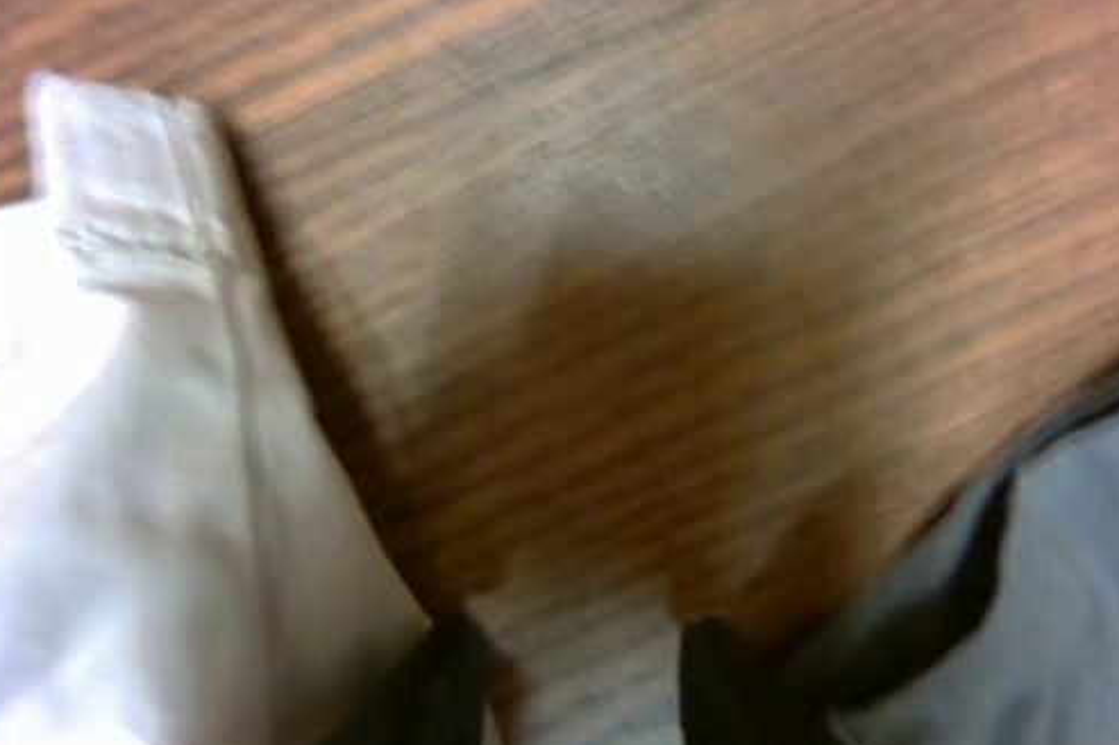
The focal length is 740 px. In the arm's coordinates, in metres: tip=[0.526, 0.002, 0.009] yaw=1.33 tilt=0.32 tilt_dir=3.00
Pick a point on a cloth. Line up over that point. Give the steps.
Cloth: pixel (1072, 657)
Spot straight below the gripper: (580, 617)
Offset right in the picture ≈ 0.066 m
Offset up in the picture ≈ -0.002 m
Picture right, in the arm's axes = (cos(yaw), sin(yaw)) = (cos(1.33), sin(1.33)) = (0.238, 0.971)
Picture up, in the arm's axes = (-sin(yaw), cos(yaw)) = (-0.971, 0.238)
Move = offset right × picture right + offset up × picture up = 0.066 × (0.238, 0.971) + (-0.002) × (-0.971, 0.238) = (0.018, 0.064) m
New position = tip + move = (0.526, 0.002) + (0.018, 0.064) = (0.544, 0.066) m
Length of the move = √(0.018² + 0.064²) = 0.066 m
Lined up before the move (within 0.02 m)? 0.066 ≥ 0.02, so no
